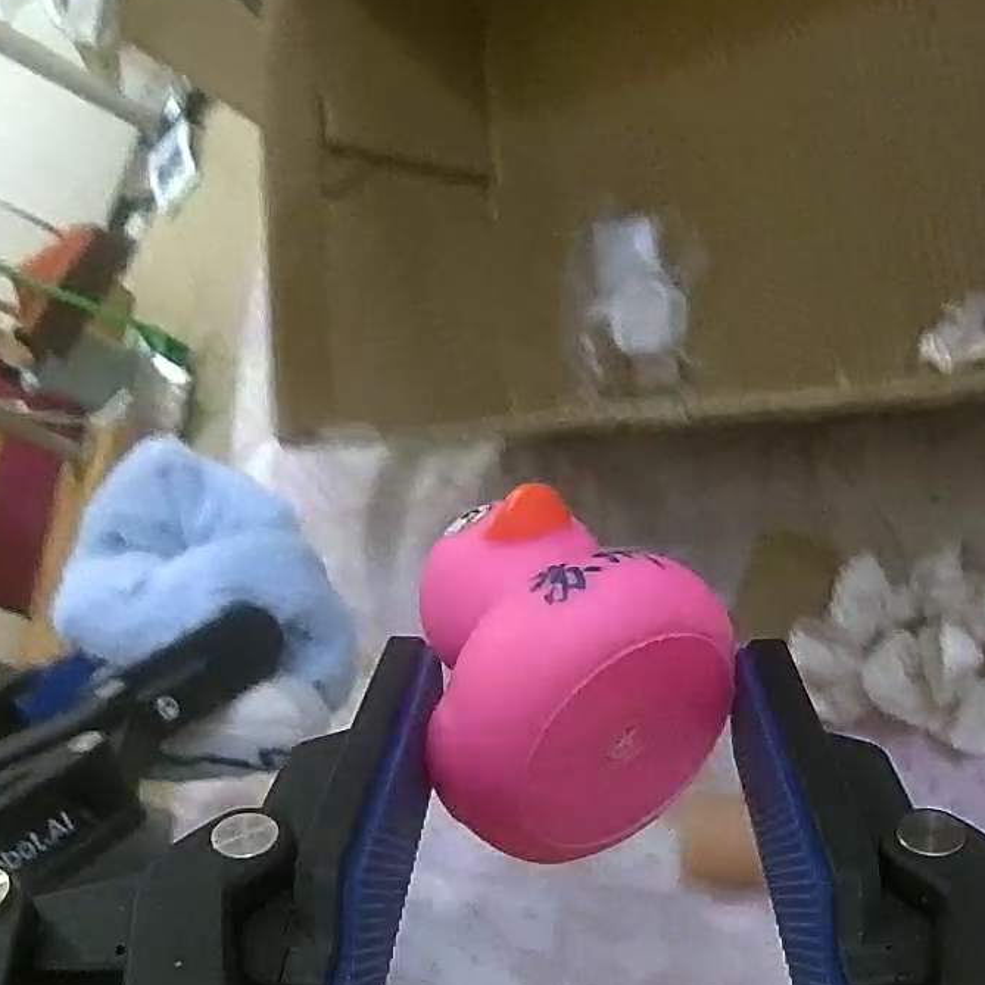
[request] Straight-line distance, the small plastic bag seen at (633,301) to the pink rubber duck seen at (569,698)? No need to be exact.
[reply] 20cm
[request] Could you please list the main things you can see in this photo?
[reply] I can see a pink rubber duck, black and blue gripper jaws, a cardboard box, a light blue fabric item, some whitish crumpled items and part of another black device.
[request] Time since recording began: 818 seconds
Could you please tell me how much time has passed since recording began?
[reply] It has been 818 seconds since recording began.
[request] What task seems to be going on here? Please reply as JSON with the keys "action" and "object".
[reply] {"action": "holding between gripper jaws", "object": "pink rubber duck"}
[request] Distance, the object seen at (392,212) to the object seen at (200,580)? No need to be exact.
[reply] 15cm
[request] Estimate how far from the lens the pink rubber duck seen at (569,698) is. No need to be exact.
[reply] 10cm
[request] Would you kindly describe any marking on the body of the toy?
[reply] There are dark, handwritten-looking marks on its body.
